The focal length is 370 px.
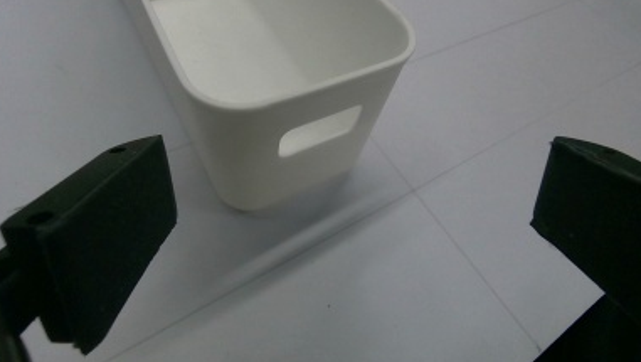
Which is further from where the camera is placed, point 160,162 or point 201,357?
point 201,357

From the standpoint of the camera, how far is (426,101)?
0.27m

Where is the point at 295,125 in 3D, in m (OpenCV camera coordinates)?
(-0.010, -0.022, 0.144)

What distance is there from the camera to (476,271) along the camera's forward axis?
202mm

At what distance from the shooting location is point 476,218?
220 mm

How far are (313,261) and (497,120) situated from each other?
0.575 feet

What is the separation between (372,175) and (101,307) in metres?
0.18

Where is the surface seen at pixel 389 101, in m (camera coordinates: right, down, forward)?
(0.050, -0.057, 0.262)

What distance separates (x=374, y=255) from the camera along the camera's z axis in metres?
0.20

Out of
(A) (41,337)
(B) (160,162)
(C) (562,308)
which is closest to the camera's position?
(B) (160,162)

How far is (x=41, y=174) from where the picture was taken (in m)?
0.20

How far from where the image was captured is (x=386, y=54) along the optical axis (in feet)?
0.56

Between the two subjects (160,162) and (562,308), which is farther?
(562,308)

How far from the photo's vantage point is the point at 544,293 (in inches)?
7.87

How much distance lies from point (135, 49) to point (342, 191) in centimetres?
17.7

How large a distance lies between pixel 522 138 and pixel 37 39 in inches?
13.55

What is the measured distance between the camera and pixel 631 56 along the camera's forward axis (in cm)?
32.8
